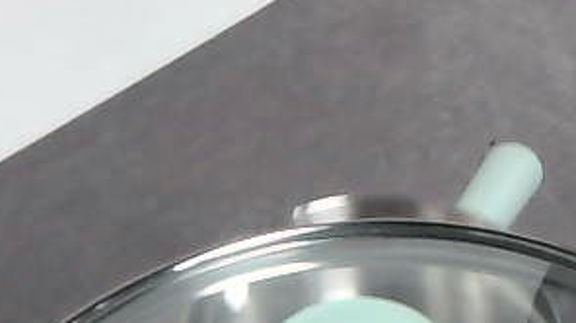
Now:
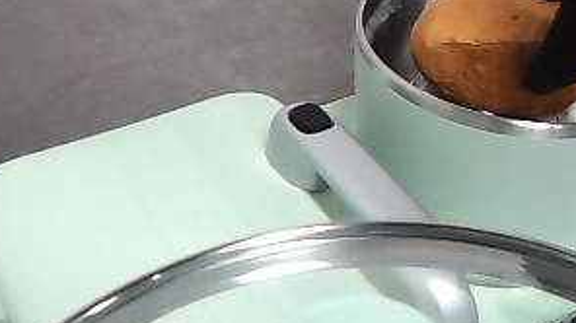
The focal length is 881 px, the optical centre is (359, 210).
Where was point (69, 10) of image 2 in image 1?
out of view
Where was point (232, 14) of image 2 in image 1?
[20, 279]
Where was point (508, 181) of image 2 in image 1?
out of view
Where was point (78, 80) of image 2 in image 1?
out of view
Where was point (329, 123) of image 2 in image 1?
out of view
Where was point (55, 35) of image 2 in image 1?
out of view
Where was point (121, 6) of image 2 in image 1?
out of view
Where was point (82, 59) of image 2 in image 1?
out of view
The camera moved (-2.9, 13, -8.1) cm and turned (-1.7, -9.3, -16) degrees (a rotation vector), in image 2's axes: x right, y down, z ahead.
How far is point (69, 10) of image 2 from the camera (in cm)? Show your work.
Same point in image 1: out of view, so can't triangulate
Estimated depth ~ 67.6 cm
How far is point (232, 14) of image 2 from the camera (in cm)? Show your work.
Same point in image 1: (20, 279)
Lens distortion: small
Corrected for the turn = (20, 279) rotated by (1.7, 9.3, 16) degrees = (172, 178)
Parallax in y = 178 - 14 = 164 px
Pixels from centre = 178 - 210 = -32 px
Depth = (focal length * move down - pixels from centre * move ahead) / parallax = (881 * 13 - (-32) * (-8.1)) / 164 = (11453 - 259.2) / 164 = 11193.8 / 164 = 68.3 cm
